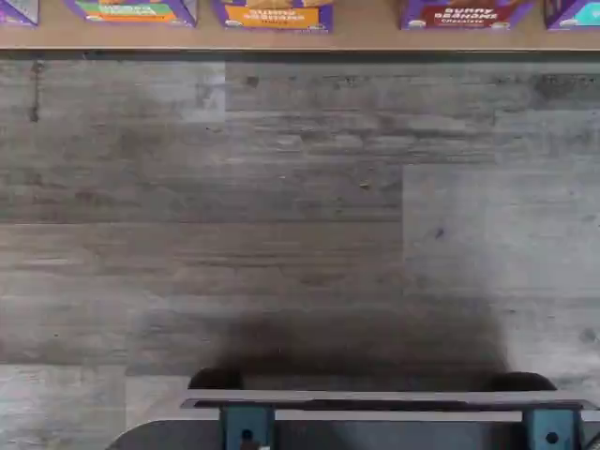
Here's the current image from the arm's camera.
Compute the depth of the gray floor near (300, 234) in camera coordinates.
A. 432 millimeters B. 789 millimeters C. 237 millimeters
B.
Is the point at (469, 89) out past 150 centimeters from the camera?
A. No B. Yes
A.
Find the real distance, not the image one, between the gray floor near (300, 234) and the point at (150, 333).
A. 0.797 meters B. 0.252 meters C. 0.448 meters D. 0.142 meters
B.
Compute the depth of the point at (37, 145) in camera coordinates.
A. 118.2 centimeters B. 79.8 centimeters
B.
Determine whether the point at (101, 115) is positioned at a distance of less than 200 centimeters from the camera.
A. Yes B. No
A.
